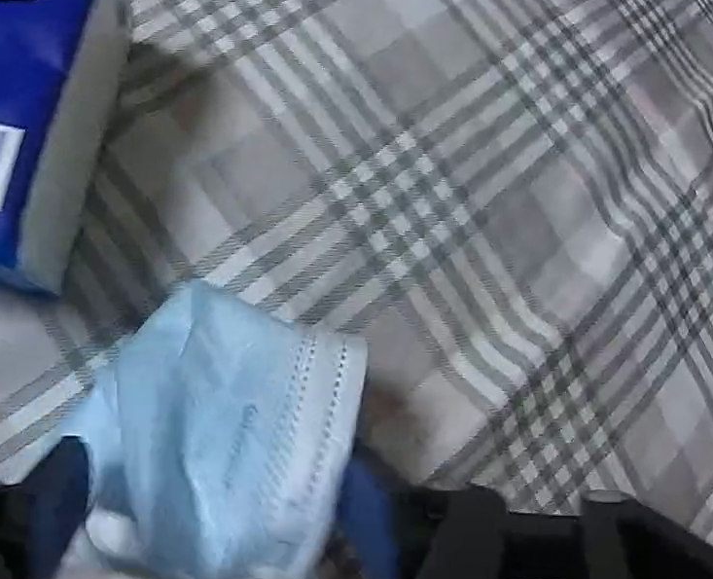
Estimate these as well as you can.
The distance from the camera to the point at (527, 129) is 10.6in.
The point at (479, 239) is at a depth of 9.8in.
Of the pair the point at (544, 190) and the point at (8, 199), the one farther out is the point at (544, 190).
